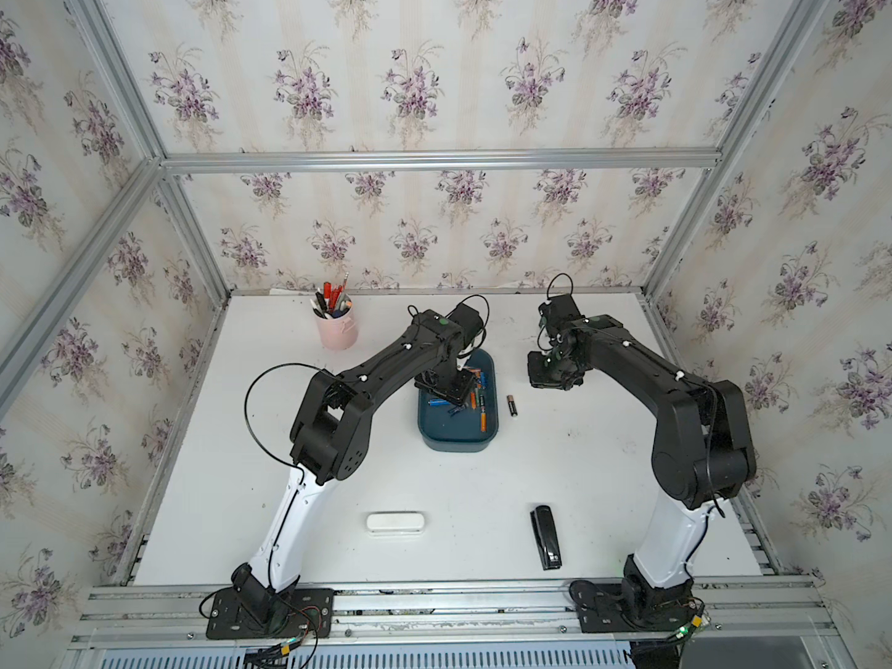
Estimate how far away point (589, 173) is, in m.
1.029
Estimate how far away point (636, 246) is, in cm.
117.5
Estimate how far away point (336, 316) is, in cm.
103.1
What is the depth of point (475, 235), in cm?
114.8
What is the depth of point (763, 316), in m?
0.908
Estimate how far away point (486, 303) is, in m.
0.879
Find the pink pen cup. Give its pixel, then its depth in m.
(342, 331), 1.039 m
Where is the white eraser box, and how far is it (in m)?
(388, 522), 0.809 m
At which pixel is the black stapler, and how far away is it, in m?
(545, 530), 0.807 m
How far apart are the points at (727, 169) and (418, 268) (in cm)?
73.8
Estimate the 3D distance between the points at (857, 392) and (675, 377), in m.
0.425
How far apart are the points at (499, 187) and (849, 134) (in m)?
0.605
